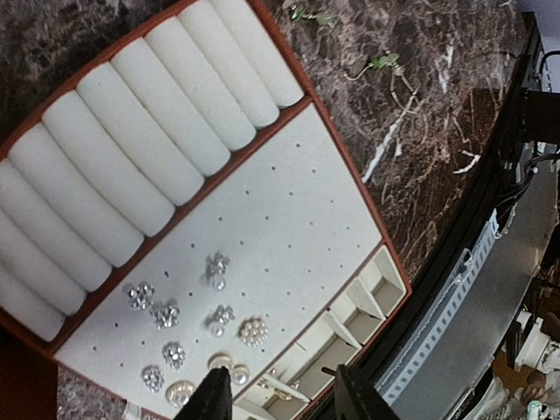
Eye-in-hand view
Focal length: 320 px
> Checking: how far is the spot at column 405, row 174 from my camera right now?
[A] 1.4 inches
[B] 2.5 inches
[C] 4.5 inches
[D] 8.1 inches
D
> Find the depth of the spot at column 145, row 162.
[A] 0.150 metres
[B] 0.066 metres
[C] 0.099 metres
C
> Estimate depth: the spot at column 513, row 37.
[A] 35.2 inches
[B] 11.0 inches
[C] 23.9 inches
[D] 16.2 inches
B
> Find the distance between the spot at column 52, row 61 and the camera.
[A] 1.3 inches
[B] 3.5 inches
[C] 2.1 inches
B
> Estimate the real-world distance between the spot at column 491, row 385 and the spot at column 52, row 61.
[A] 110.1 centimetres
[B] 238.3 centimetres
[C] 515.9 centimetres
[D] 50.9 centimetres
A
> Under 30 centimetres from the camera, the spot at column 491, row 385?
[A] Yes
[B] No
B
